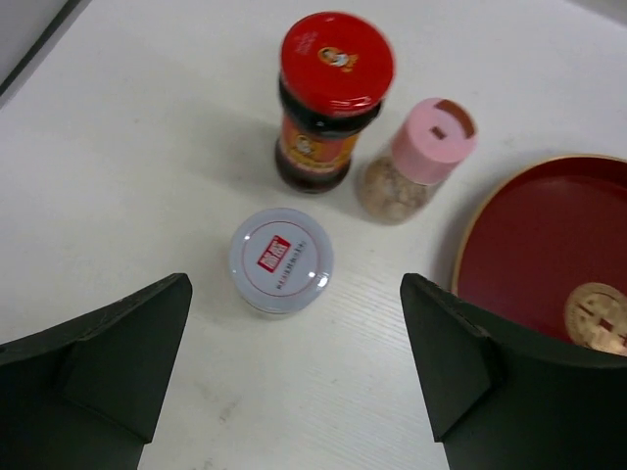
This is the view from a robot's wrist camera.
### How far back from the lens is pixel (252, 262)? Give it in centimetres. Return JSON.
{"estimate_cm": 21.7}

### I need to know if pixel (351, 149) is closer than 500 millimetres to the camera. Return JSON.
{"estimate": true}

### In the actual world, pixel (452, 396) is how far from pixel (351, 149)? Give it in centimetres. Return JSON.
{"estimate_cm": 20.3}

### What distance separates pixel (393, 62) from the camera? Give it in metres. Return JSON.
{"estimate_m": 0.215}

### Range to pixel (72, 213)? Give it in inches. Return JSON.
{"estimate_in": 12.1}

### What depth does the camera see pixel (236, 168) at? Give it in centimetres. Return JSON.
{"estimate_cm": 33.2}

